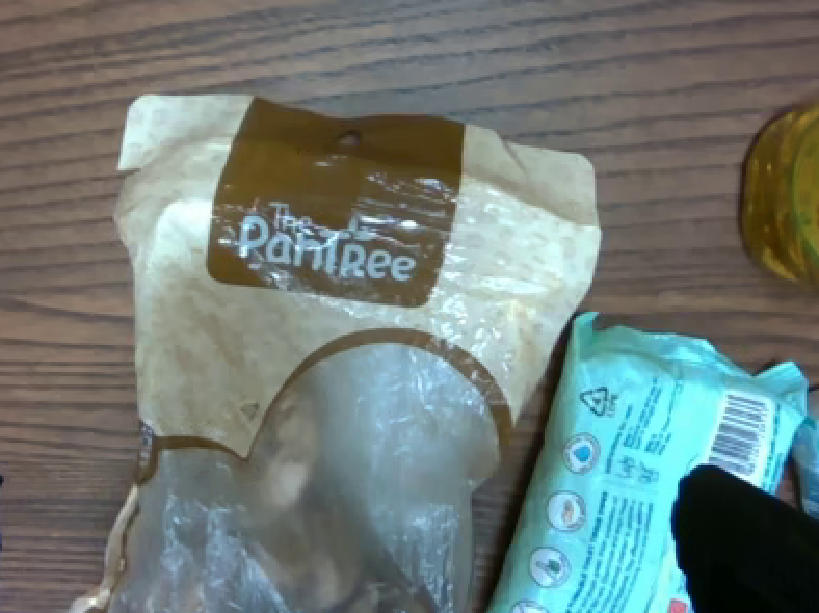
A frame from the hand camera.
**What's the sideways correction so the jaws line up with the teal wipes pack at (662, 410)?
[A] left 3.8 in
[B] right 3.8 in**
[B] right 3.8 in

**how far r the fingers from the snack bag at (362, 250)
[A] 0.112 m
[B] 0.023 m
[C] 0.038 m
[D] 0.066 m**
[A] 0.112 m

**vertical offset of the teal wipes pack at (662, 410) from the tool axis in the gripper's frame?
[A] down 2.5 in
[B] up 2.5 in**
[A] down 2.5 in

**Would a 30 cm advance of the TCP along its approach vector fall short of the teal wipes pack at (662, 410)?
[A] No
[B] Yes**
[A] No

